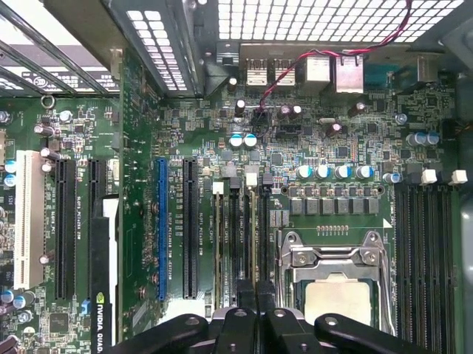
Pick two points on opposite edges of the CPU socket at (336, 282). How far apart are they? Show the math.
True span ≈ 7.6 cm
Endpoints: (276, 282), (389, 282)
Span in pixels = 389 − 276 = 113 px
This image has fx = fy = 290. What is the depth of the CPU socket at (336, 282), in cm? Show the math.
Depth = focal length × true span ÷ span in pixels = 290 × 7.6 ÷ 113 = 19.5 cm
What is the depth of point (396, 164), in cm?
20.2
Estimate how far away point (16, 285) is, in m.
0.18
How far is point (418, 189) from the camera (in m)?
0.19
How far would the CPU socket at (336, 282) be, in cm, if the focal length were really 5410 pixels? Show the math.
Depth = focal length × true span ÷ span in pixels = 5410 × 7.6 ÷ 113 = 363.9 cm
